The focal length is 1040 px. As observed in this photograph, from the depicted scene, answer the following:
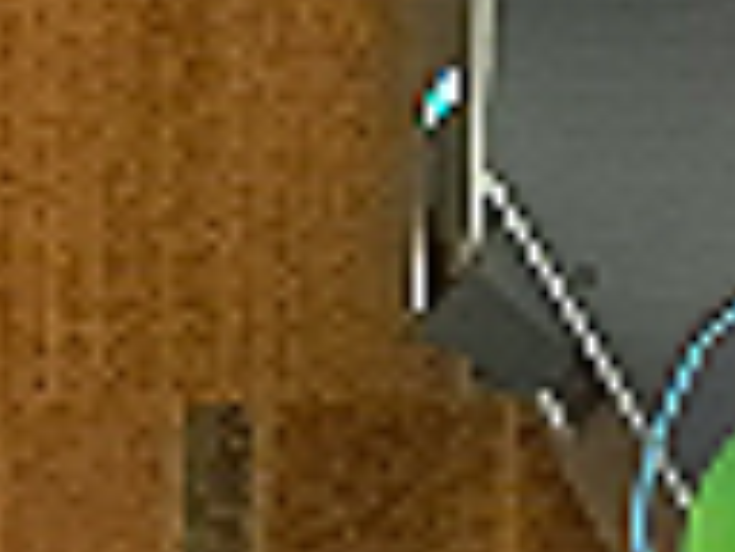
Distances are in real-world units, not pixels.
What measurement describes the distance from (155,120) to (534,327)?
363 millimetres

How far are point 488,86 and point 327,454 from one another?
37.4 cm

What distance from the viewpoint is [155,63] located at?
705 millimetres

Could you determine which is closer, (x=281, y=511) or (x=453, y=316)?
(x=453, y=316)

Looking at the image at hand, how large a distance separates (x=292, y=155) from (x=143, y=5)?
0.135 metres

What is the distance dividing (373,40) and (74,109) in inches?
7.72

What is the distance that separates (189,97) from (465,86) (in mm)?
313

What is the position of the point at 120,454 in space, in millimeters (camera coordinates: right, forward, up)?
(-157, 734, -115)

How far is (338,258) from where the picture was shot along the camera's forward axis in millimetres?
726

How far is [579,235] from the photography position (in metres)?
0.433

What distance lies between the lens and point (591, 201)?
43.5 centimetres

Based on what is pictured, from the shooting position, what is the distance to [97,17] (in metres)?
0.701

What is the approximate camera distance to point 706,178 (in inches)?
17.23

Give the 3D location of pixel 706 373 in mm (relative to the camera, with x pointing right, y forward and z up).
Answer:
(144, 434, -43)

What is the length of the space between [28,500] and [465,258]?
42.2 cm

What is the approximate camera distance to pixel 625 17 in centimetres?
44.0

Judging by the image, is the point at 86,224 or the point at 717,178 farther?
the point at 86,224

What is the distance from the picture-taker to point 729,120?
0.439m

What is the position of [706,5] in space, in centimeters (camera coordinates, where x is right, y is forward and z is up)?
(15.1, 44.2, 12.1)

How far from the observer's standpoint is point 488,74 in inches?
17.09
